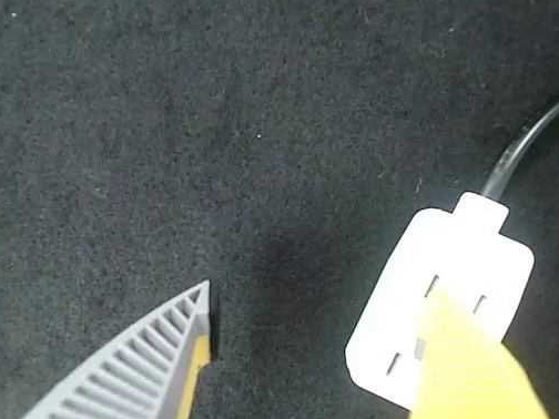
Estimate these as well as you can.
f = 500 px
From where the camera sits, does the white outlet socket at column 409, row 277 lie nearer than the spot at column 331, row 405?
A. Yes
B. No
A. Yes
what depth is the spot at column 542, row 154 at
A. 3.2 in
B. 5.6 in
B. 5.6 in
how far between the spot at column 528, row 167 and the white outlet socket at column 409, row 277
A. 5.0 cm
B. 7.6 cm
A. 5.0 cm
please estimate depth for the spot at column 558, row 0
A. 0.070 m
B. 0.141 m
B. 0.141 m
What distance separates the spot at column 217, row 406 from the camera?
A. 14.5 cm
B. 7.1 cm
A. 14.5 cm
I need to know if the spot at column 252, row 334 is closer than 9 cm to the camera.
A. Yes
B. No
B. No
